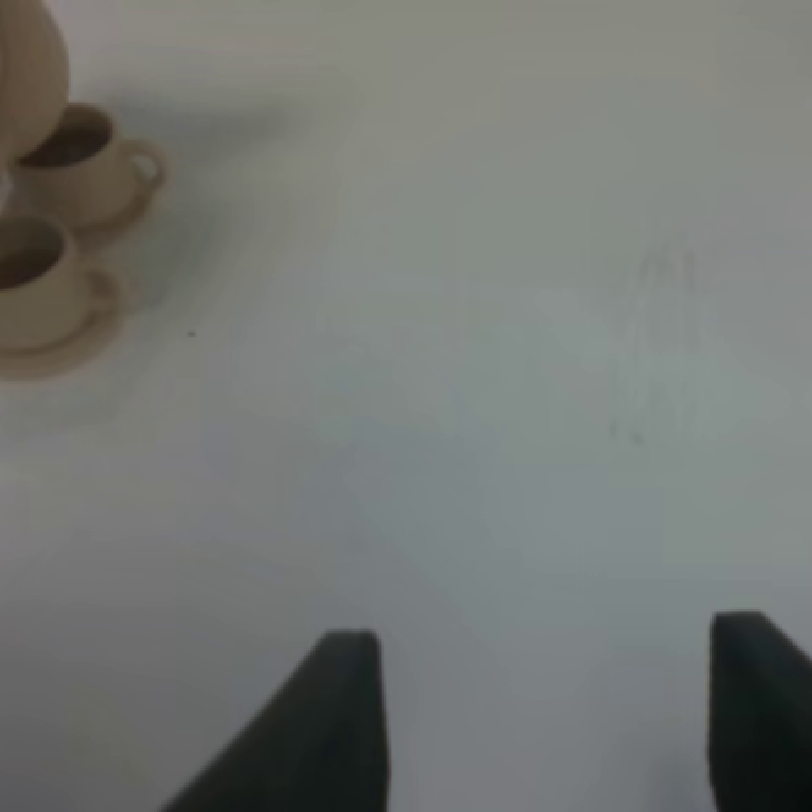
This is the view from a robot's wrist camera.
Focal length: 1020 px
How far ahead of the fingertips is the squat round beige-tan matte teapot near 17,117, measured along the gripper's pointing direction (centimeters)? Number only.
31.2
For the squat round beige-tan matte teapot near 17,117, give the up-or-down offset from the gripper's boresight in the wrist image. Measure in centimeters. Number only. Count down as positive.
-2.8
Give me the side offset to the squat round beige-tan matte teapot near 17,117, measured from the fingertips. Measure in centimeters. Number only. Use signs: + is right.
-18.8
